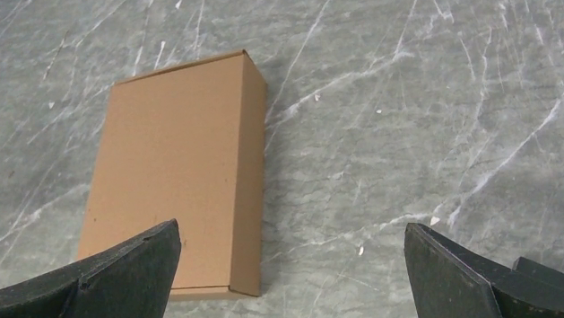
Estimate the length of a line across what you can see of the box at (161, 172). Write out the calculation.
True span ≈ 19.2 cm
Endpoints: (94, 170), (262, 176)
Span in pixels = sqrt((262 - 94)^2 + (176 - 170)^2) = 168 px
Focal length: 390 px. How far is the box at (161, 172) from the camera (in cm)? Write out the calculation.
Depth = focal length * true span / span in pixels = 390 * 19.2 / 168 = 44.6 cm
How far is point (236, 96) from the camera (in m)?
0.413
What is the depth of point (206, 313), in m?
0.403
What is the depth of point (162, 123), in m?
0.432
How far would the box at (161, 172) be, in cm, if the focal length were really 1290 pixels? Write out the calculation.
Depth = focal length * true span / span in pixels = 1290 * 19.2 / 168 = 147.4 cm
